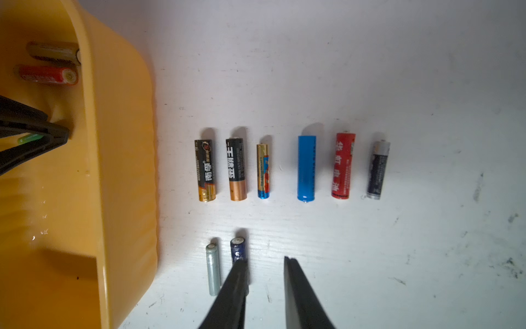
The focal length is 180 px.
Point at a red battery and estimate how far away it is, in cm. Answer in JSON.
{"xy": [346, 138], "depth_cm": 13.5}
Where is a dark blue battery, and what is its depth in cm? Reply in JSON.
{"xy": [305, 141], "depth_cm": 13.9}
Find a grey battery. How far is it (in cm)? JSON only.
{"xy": [380, 153], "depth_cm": 13.8}
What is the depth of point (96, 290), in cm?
17.9
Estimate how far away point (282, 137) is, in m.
0.152
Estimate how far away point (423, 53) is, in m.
0.134
